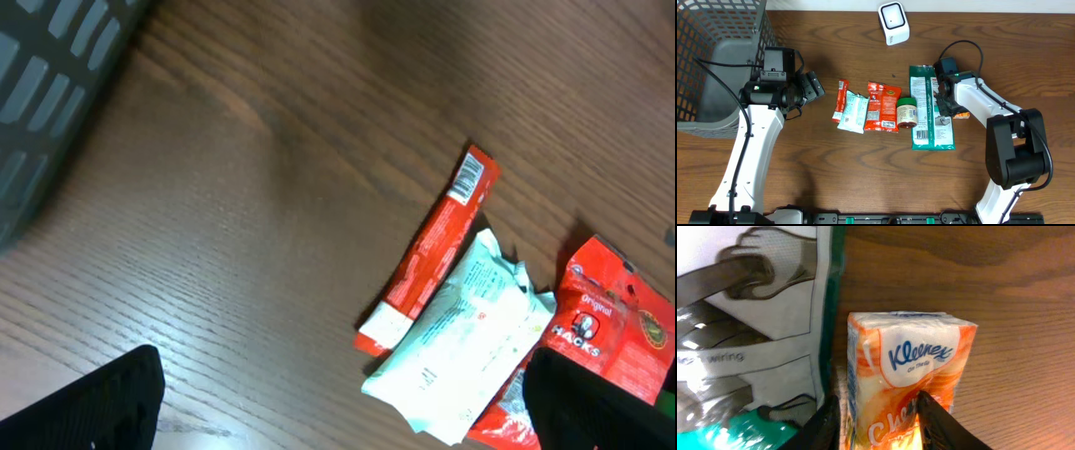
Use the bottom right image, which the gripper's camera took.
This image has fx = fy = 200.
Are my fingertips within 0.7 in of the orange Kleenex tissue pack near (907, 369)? no
